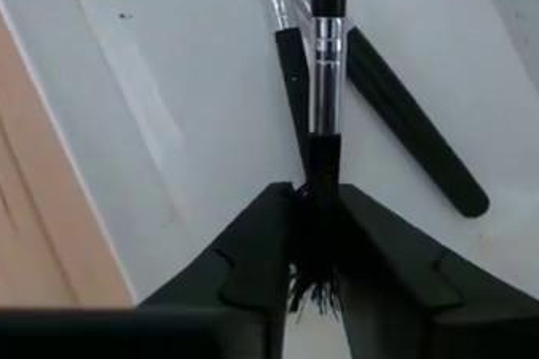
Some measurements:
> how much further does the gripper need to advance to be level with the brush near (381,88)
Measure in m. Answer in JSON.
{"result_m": 0.060}
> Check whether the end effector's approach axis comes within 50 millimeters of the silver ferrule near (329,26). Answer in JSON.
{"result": true}
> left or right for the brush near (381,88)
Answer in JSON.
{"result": "right"}
